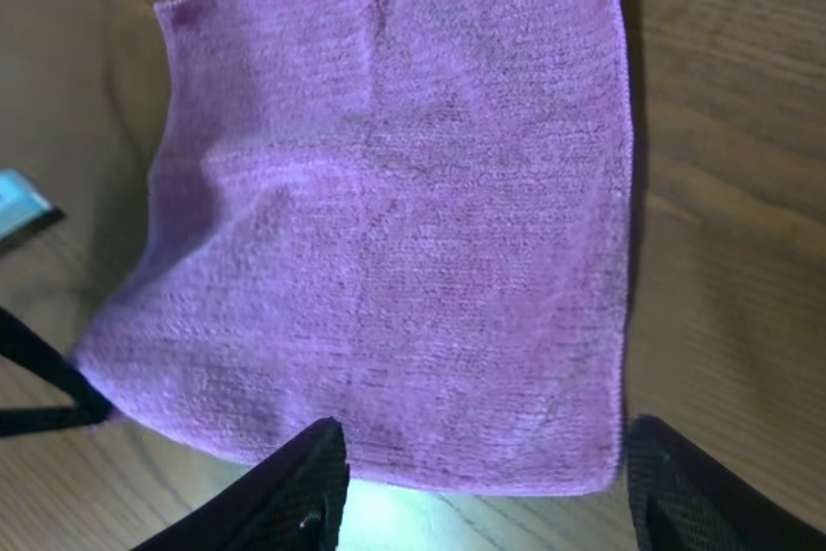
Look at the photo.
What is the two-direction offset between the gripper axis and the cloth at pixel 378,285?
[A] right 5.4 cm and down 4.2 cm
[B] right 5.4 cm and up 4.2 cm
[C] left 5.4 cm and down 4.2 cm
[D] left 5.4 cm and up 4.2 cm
C

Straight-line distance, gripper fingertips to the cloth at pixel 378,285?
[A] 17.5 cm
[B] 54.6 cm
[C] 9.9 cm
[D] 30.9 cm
A

